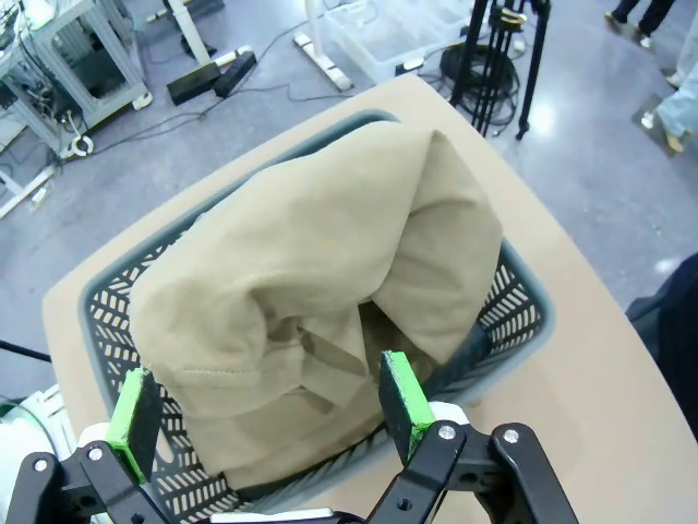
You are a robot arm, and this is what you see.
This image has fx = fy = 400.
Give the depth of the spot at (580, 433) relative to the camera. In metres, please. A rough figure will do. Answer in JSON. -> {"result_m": 0.3}
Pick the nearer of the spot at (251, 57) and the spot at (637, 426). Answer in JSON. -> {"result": "spot at (637, 426)"}
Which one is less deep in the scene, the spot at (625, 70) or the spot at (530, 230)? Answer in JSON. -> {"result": "spot at (530, 230)"}
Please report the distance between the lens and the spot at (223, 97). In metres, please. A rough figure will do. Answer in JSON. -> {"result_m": 1.4}
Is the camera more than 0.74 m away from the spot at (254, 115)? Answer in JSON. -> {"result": true}
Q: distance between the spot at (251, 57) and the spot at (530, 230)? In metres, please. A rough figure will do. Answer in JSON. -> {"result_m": 1.5}
